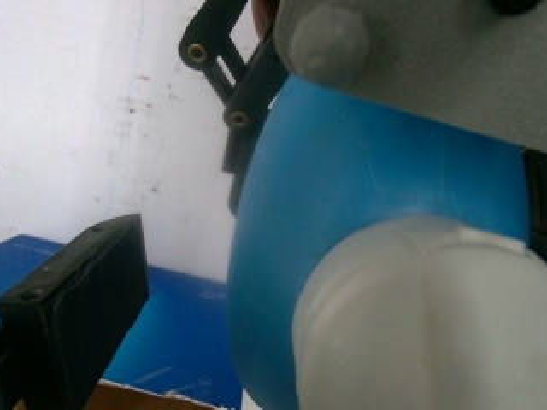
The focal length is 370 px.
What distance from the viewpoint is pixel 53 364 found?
0.246 ft

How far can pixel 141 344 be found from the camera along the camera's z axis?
264 millimetres

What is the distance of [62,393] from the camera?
0.252ft

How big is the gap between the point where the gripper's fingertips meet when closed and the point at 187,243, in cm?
28.0

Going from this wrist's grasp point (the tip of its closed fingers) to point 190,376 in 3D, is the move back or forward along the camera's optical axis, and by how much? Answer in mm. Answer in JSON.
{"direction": "forward", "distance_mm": 131}

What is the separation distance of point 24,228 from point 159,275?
0.484 ft

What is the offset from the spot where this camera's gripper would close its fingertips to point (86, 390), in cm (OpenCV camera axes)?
(-5.3, 3.5, -2.8)

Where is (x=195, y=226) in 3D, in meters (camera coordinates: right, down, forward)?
(-0.077, 0.021, 0.370)

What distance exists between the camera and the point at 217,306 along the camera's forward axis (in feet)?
1.10

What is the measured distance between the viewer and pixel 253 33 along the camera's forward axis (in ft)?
1.06

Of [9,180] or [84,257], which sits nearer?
[84,257]

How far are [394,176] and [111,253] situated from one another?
0.07 m

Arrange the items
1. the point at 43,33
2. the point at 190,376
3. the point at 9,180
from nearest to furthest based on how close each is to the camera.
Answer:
the point at 190,376, the point at 43,33, the point at 9,180

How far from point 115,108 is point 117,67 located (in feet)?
0.12

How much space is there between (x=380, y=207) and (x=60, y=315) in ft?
0.22

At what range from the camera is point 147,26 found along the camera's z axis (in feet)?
1.07

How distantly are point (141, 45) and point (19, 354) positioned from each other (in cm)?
31.6

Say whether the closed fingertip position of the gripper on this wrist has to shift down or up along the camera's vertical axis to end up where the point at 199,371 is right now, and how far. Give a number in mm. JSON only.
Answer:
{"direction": "down", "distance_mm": 106}

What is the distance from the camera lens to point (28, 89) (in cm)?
33.9

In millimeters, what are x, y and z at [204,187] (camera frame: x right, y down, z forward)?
(-67, -17, 361)

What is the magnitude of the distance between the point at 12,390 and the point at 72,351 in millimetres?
12

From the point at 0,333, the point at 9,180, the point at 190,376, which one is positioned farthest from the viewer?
the point at 9,180

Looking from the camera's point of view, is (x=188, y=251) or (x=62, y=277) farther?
(x=188, y=251)

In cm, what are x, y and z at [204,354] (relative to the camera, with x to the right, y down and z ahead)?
(-5.0, 10.9, 27.0)

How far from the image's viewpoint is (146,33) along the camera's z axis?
1.073 ft

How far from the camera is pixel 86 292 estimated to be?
3.34 inches

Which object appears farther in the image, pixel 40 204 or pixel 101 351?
pixel 40 204
